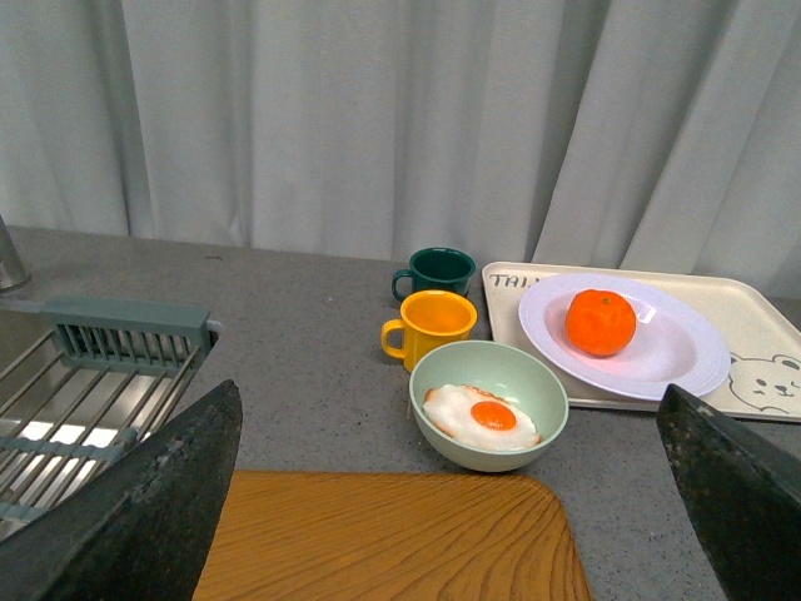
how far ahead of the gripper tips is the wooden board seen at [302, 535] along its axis 0.147 m
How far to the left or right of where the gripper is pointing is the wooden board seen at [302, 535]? Left: 0.078 m
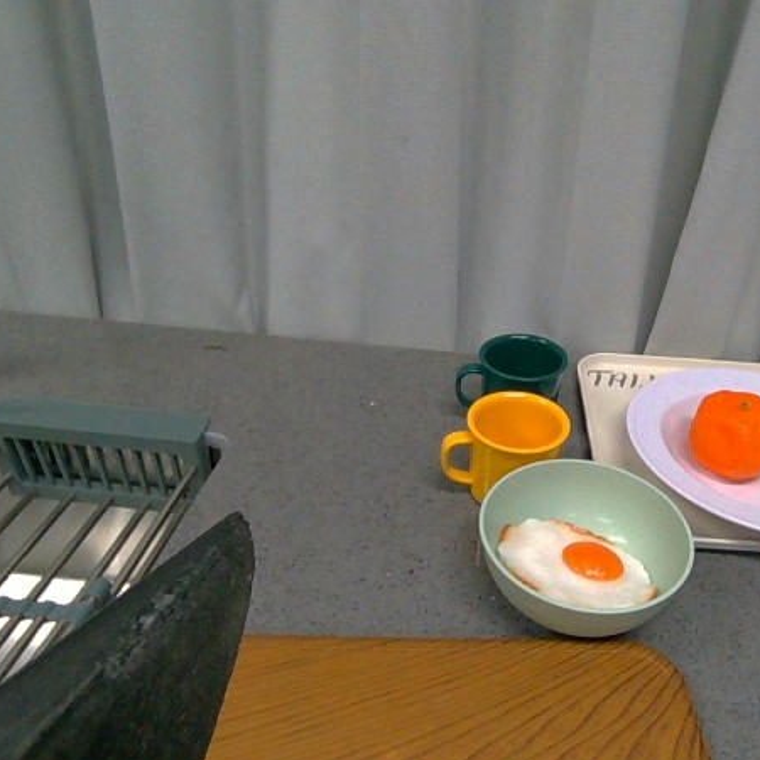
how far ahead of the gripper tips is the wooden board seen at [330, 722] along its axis 0.147 m
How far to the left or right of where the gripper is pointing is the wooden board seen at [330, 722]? Left: 0.080 m
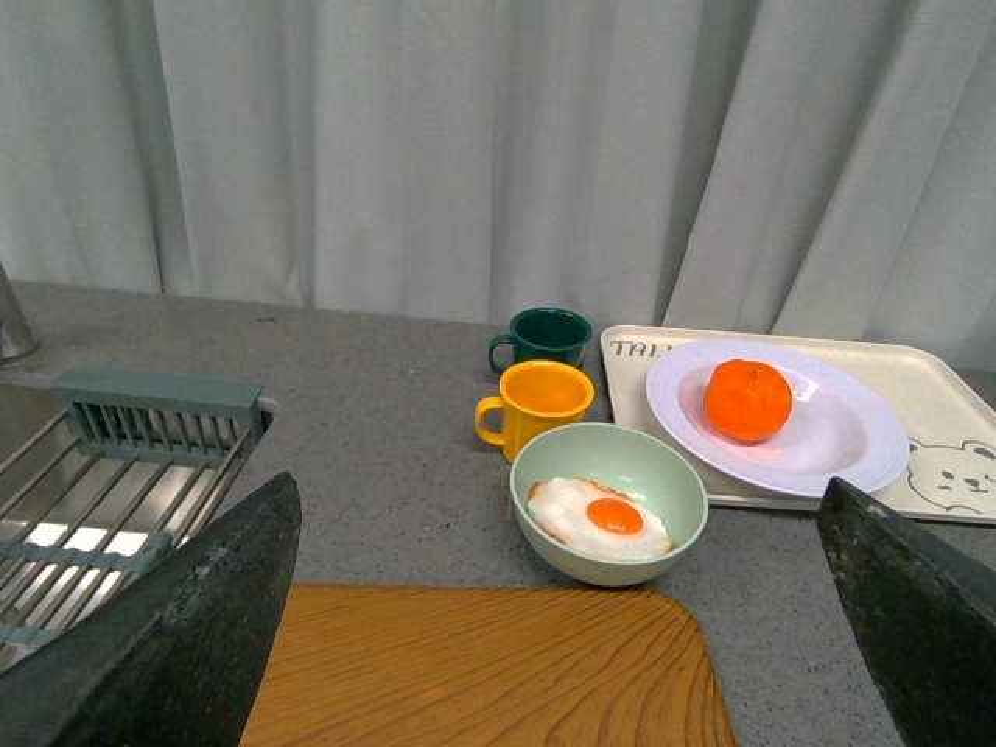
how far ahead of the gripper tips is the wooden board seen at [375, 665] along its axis 0.147 m
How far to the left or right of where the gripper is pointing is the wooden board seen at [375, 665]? Left: 0.078 m
